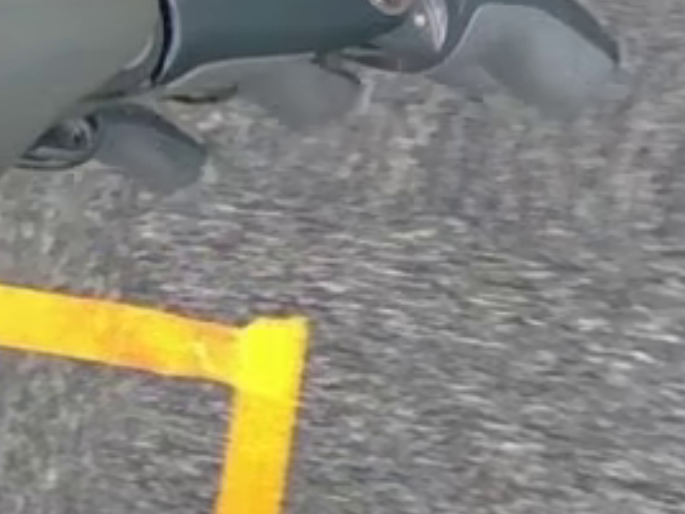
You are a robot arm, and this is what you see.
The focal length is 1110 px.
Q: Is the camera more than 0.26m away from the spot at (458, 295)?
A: Yep.
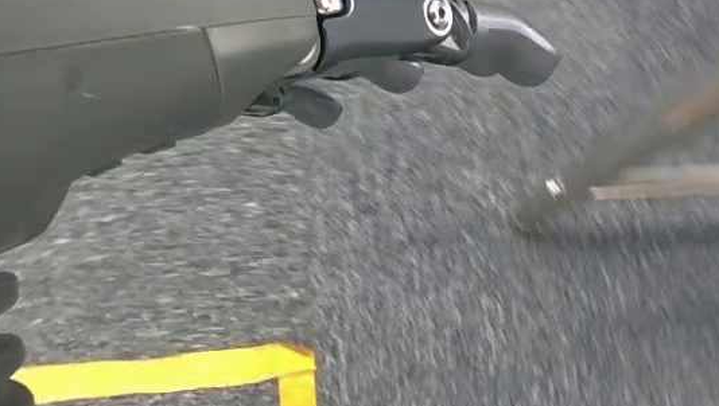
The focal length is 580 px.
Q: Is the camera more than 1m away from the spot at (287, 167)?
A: Nope.
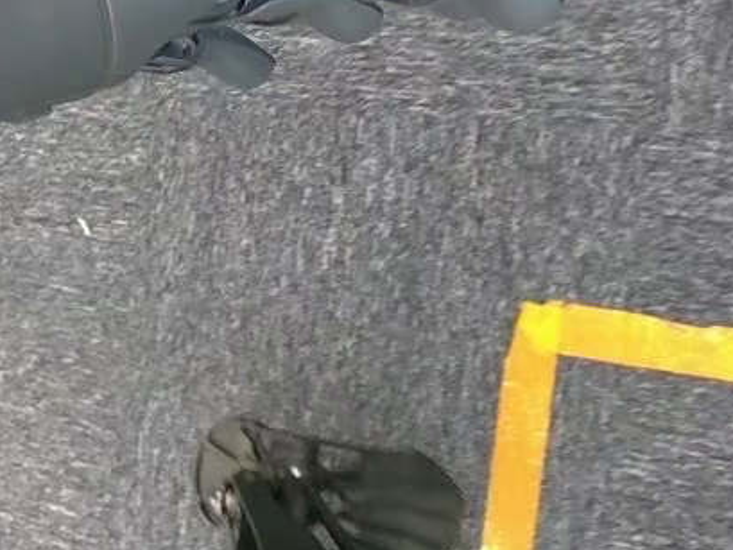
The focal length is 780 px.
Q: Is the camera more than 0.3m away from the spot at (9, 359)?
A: Yep.
